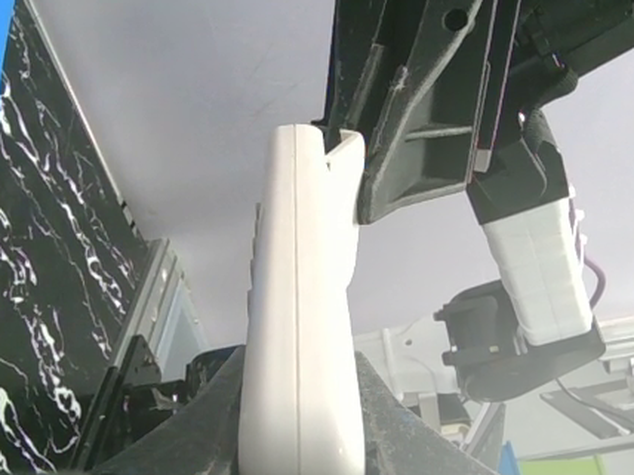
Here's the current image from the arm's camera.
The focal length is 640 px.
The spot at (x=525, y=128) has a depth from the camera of 35.5 cm.
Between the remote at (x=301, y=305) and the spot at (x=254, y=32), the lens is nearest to the remote at (x=301, y=305).
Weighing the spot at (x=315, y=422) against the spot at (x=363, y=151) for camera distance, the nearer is the spot at (x=315, y=422).
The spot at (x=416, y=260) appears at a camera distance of 89.9 cm.
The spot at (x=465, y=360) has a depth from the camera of 55.7 cm.
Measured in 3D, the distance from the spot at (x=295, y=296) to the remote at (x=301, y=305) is 0.3 cm.
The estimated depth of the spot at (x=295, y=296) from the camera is 10.1 cm.
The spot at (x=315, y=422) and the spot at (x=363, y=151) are 13.7 cm apart.
